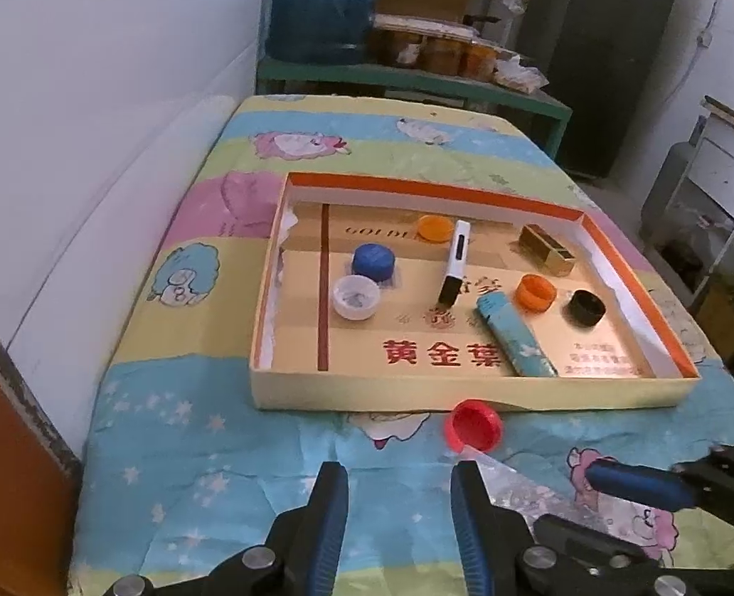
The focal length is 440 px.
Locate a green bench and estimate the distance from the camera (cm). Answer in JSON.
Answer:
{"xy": [408, 78], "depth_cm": 95.9}

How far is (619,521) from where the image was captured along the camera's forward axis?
18.8 cm

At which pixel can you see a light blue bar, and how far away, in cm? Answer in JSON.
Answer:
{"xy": [515, 338], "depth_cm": 27.0}

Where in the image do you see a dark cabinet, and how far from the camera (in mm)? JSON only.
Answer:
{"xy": [600, 28], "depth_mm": 1571}

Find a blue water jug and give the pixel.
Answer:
[330, 0]

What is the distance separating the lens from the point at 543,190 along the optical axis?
1.703ft

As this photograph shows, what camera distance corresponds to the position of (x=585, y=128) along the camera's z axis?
76.62 inches

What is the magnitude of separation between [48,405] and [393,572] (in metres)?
0.182

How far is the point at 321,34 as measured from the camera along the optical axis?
908 mm

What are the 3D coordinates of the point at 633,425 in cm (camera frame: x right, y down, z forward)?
(17.6, 8.0, 24.1)

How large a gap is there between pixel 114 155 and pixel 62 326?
12.0 centimetres

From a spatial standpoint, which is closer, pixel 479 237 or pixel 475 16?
pixel 479 237

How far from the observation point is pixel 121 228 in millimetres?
261

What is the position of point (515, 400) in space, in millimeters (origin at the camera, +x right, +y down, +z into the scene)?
(83, 56, 229)

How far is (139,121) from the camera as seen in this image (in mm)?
274

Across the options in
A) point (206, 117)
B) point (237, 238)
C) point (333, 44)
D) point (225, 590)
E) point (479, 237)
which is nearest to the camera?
point (225, 590)

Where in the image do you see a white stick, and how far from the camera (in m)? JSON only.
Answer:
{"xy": [454, 263], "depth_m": 0.297}

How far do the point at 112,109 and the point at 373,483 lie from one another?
0.889 ft

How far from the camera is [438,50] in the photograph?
0.989 metres

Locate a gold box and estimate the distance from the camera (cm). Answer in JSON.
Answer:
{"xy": [547, 249], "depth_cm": 36.2}

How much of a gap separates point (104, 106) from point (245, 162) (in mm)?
254

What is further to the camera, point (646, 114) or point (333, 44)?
point (646, 114)

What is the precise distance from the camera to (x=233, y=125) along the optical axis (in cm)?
57.1
